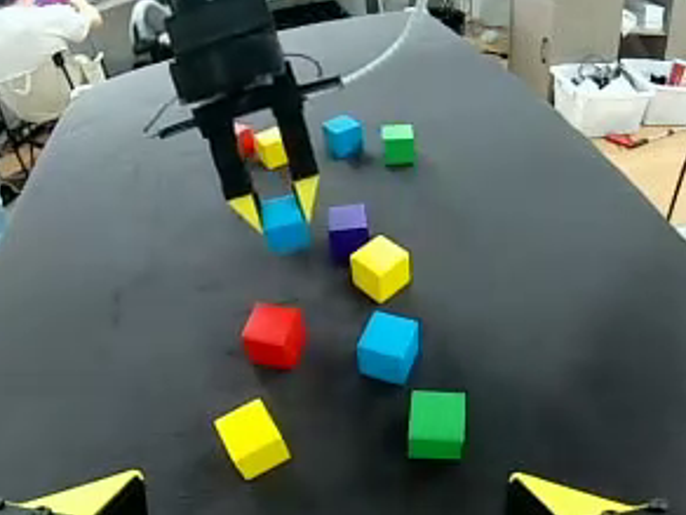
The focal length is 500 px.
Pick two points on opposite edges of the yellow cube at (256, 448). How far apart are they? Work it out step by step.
Real size ≈ 3.8 cm
Opposite edges: (238, 410), (267, 469)
Apparent size = √((267 - 238)² + (469 - 410)²) = 66 px
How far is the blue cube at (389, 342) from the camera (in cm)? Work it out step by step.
Real size ≈ 4.1 cm
Opposite edges: (378, 380), (397, 316)
Apparent size = √((397 - 378)² + (380 - 316)²) = 67 px
Distance from the camera = focal length · real size / apparent size = 500 · 4.1 / 67 = 30.6 cm
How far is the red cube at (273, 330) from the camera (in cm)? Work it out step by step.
Real size ≈ 3.9 cm
Opposite edges: (273, 306), (273, 365)
Apparent size = 365 - 306 = 59 px
Distance from the camera = focal length · real size / apparent size = 500 · 3.9 / 59 = 33.1 cm
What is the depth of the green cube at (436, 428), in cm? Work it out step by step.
Real size ≈ 3.7 cm
Opposite edges: (436, 393), (436, 459)
Apparent size = 459 - 393 = 66 px
Distance from the camera = focal length · real size / apparent size = 500 · 3.7 / 66 = 28.0 cm
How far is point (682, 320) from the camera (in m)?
0.303
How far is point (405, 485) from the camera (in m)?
0.264
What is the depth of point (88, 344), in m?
0.369
